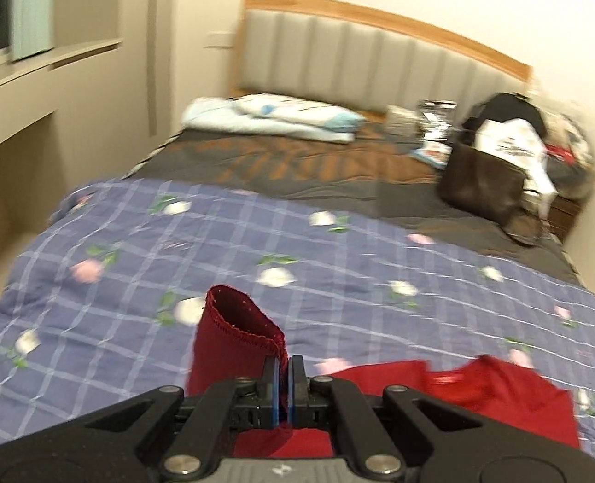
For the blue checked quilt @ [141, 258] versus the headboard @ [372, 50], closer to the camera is the blue checked quilt.
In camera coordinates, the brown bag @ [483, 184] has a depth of 98.8 centimetres.
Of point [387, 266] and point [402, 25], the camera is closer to point [387, 266].
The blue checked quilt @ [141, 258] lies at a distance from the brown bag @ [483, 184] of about 100.2 centimetres.
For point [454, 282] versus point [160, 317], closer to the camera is point [160, 317].
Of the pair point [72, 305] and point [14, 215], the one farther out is point [14, 215].
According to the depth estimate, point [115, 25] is 119.8 centimetres from the camera.
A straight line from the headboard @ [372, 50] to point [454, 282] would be 128.7 centimetres long.
